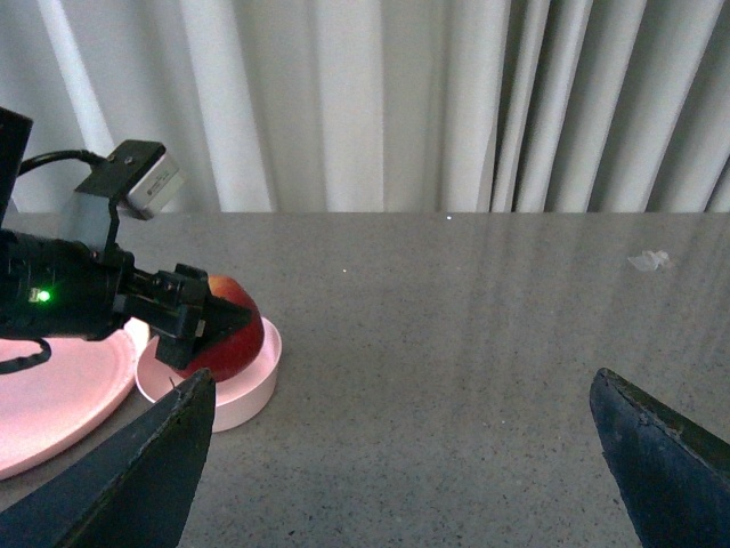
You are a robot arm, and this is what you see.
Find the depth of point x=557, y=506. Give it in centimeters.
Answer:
about 31.4 centimeters
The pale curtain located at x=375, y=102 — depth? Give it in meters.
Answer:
about 0.613 meters
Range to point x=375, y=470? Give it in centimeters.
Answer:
about 33.7 centimeters
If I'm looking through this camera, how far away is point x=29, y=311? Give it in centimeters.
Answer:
about 23.0 centimeters
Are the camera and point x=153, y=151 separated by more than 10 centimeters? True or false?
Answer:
true
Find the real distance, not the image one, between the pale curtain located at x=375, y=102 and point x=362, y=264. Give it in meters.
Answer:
about 0.223 meters
